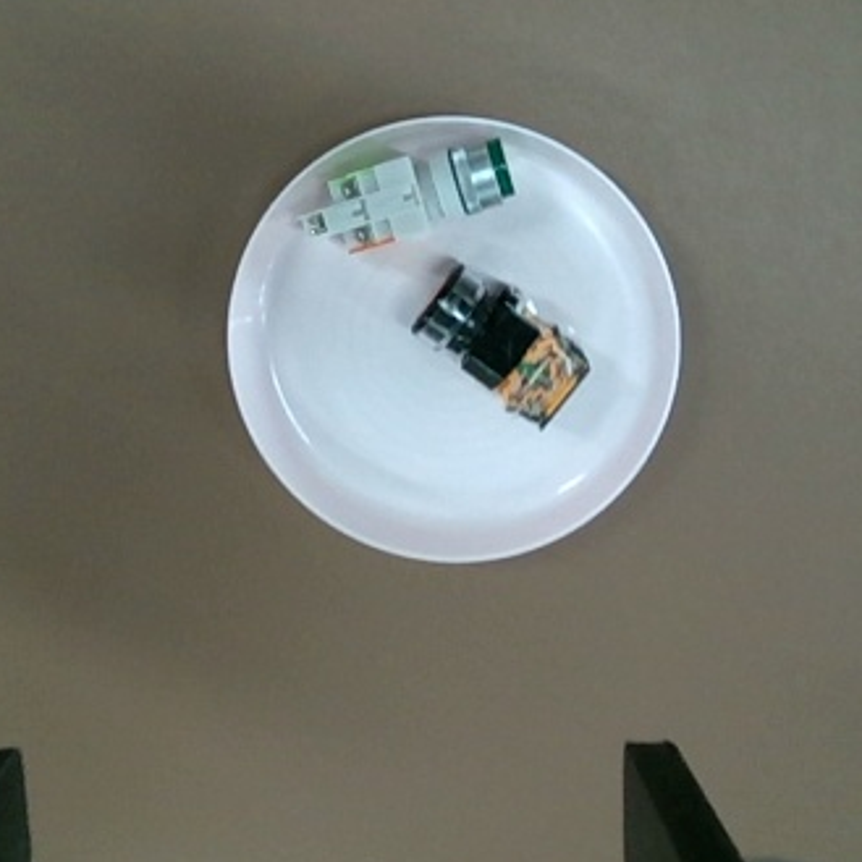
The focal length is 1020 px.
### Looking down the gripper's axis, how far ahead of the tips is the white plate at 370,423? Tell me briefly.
The gripper's remaining advance to be level with the white plate at 370,423 is 281 mm.

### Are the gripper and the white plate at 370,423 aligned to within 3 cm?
yes

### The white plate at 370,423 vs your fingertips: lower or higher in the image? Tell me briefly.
The white plate at 370,423 is higher in the image.

